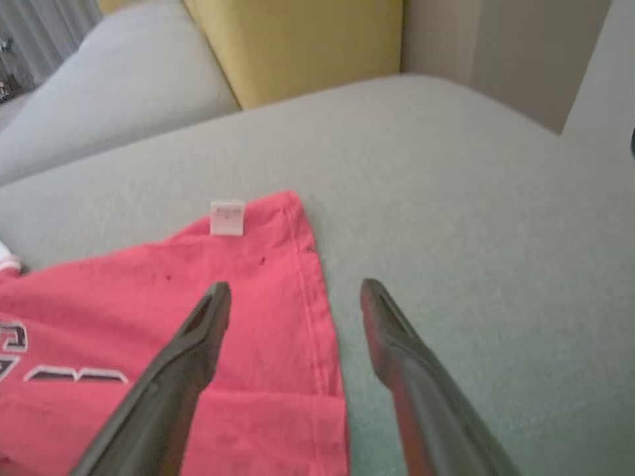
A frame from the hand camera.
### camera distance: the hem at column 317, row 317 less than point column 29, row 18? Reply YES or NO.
YES.

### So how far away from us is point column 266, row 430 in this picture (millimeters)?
164 millimetres.

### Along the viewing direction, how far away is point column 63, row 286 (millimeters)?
212 millimetres.

